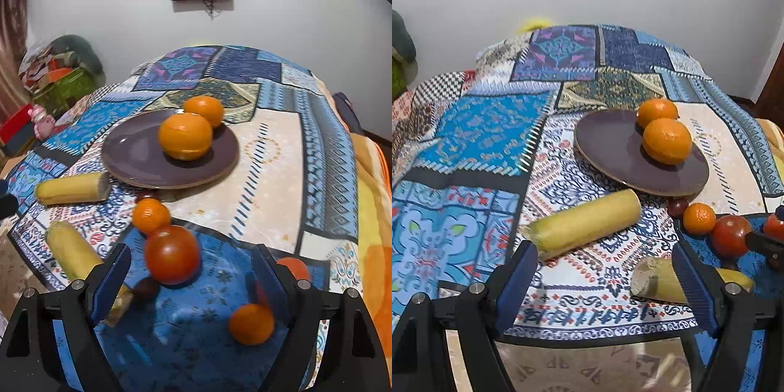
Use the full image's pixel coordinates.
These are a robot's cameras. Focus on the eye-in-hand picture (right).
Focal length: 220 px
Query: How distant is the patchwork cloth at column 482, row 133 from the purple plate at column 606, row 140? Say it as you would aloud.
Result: nineteen centimetres
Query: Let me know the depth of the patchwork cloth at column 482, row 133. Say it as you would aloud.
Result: thirty centimetres
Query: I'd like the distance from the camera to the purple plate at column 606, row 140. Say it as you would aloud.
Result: thirty centimetres
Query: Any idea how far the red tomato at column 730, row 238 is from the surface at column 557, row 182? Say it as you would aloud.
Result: twenty centimetres
